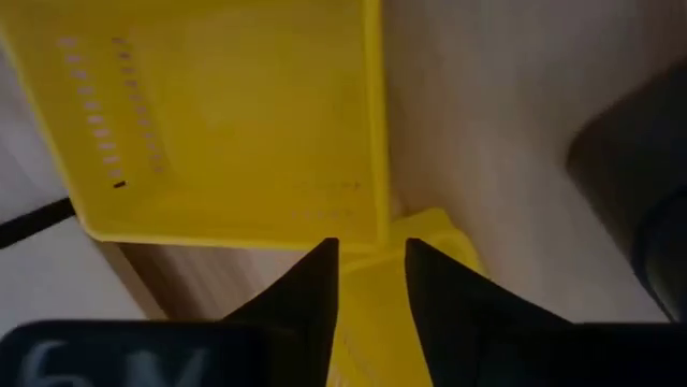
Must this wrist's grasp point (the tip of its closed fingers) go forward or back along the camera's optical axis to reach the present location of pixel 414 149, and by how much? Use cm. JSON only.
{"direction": "forward", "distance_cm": 8.0}

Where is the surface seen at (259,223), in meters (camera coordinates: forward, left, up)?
(0.174, 0.044, -0.013)

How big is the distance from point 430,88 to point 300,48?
71 millimetres

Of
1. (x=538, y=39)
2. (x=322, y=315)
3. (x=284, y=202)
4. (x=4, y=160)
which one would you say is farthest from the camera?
(x=4, y=160)

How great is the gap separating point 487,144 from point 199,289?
0.748 feet

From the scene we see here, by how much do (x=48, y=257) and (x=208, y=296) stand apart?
0.109 m

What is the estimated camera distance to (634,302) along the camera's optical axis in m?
0.197

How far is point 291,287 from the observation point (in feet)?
0.234

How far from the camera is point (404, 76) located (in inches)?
6.95

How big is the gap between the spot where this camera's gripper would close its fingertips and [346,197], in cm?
8.6

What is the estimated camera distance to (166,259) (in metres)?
0.261

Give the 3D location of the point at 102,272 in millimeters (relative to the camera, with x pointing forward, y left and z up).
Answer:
(230, 163, -51)

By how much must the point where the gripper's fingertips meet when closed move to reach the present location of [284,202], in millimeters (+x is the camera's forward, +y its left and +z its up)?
(86, 45, 16)

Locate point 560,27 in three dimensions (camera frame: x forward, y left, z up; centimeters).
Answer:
(15.4, -9.6, 7.6)

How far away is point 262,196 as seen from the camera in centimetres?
21.0

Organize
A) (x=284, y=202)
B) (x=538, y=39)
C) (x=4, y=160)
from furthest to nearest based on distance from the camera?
(x=4, y=160), (x=284, y=202), (x=538, y=39)

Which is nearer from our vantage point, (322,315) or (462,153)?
(322,315)

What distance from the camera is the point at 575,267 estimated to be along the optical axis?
19.6 cm

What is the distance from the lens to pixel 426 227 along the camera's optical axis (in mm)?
185

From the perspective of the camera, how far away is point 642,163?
0.168m

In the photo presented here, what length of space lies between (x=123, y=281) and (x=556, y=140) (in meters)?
0.274

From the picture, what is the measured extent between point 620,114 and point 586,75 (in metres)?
0.025

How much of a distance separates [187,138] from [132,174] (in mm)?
38

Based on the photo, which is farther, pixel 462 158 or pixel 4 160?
pixel 4 160

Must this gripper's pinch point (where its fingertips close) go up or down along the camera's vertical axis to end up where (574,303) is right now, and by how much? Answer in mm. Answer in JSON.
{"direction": "down", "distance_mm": 45}

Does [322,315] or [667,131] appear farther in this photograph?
[667,131]

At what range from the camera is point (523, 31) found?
158mm
